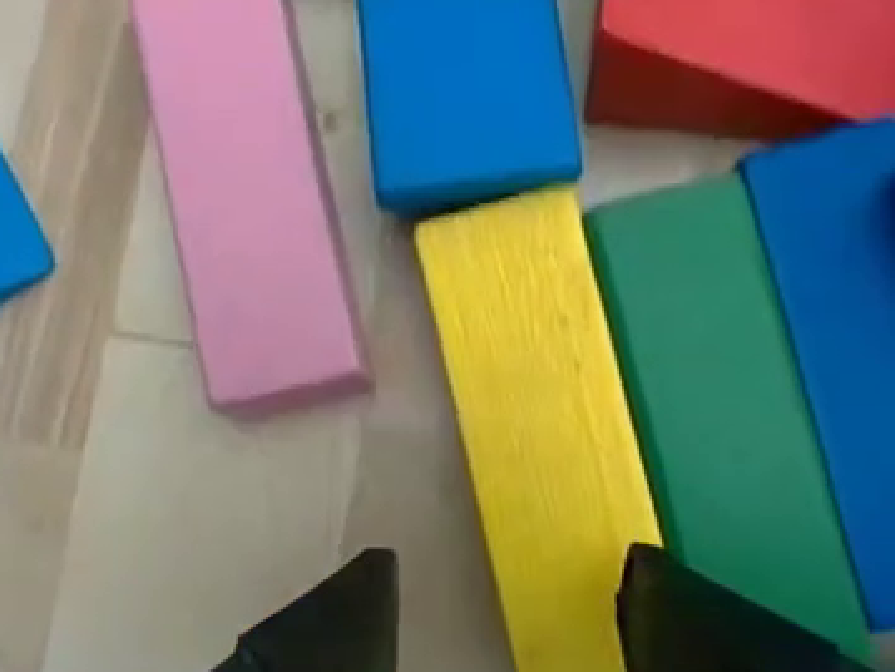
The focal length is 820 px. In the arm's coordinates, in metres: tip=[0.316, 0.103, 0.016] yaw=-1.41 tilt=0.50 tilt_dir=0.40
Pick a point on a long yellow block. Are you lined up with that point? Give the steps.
Long yellow block: pixel (540, 447)
Spot straight below the gripper: (523, 573)
Error right in the image ≈ 0.003 m
Error up in the image ≈ 0.018 m
Image right, in the arm's axes = (cos(yaw), sin(yaw)) = (cos(-1.41), sin(-1.41)) = (0.160, -0.987)
Image up, in the arm's axes = (-sin(yaw), cos(yaw)) = (0.987, 0.160)
Move = error right × image right + error up × image up = 0.003 × (0.160, -0.987) + 0.018 × (0.987, 0.160) = (0.018, 0.000) m
Goal = tip + move = (0.316, 0.103) + (0.018, 0.000) = (0.334, 0.103) m
Length of the move = √(0.018² + 0.000²) = 0.018 m
Lined up (within 0.02 m)? 0.018 < 0.02, so yes
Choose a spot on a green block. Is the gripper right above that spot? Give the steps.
Green block: pixel (720, 409)
Spot straight below the gripper: (523, 573)
Error right in the image ≈ 0.029 m
Error up in the image ≈ 0.023 m
Image right, in the arm's axes = (cos(yaw), sin(yaw)) = (cos(-1.41), sin(-1.41)) = (0.160, -0.987)
Image up, in the arm's axes = (-sin(yaw), cos(yaw)) = (0.987, 0.160)
Move = error right × image right + error up × image up = 0.029 × (0.160, -0.987) + 0.023 × (0.987, 0.160) = (0.027, -0.025) m
Goal = tip + move = (0.316, 0.103) + (0.027, -0.025) = (0.343, 0.078) m
Length of the move = √(0.027² + (-0.025)²) = 0.037 m
Lined up (within 0.02 m)? 0.037 ≥ 0.02, so no
